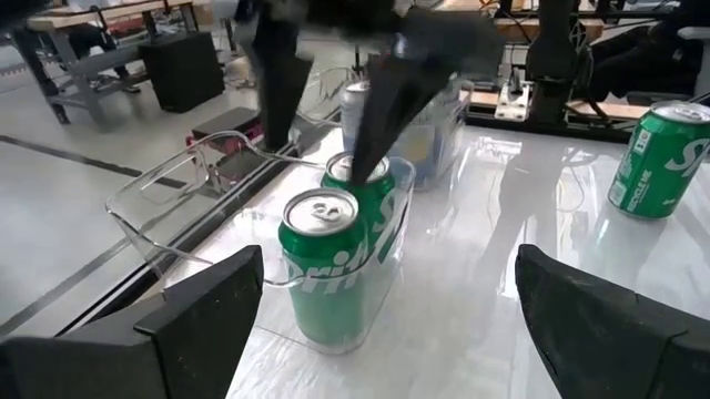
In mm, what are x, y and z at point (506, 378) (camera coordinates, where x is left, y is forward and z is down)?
(-115, 274, 135)

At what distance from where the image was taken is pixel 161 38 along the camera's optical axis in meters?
3.14

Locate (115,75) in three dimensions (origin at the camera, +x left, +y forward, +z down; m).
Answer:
(2.247, 3.313, -1.181)

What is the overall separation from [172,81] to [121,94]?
3.509 feet

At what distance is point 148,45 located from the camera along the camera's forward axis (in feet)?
9.72

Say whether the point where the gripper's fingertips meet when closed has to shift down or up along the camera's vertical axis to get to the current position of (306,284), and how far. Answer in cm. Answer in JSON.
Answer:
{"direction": "down", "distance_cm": 3.9}

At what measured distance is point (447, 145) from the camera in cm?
48.8

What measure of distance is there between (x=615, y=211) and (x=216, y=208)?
19.23 inches

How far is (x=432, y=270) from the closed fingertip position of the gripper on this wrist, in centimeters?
27.3

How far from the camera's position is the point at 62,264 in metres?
1.71

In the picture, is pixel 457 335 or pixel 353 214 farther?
pixel 457 335

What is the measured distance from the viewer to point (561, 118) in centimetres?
59.2

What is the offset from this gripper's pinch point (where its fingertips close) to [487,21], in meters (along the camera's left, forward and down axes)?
(-0.044, 0.040, -0.095)

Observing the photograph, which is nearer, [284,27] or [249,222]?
[284,27]

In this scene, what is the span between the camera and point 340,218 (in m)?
0.25

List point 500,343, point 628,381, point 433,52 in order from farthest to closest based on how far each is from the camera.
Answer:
point 500,343, point 433,52, point 628,381

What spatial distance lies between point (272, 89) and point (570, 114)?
0.58 m

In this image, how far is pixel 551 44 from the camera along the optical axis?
0.52 meters

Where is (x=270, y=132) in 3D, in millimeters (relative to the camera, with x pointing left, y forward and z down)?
(57, 237, -46)

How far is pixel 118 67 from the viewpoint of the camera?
10.167 ft

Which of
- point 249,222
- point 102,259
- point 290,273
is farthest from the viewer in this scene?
point 102,259

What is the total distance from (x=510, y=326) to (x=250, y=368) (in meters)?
0.22

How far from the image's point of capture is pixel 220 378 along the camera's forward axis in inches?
3.16

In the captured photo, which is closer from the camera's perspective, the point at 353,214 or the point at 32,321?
the point at 353,214

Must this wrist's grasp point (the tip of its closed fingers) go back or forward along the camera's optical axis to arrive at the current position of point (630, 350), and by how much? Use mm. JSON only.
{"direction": "back", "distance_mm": 45}

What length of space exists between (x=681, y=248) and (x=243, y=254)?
45.6 cm

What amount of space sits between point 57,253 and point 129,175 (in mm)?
734
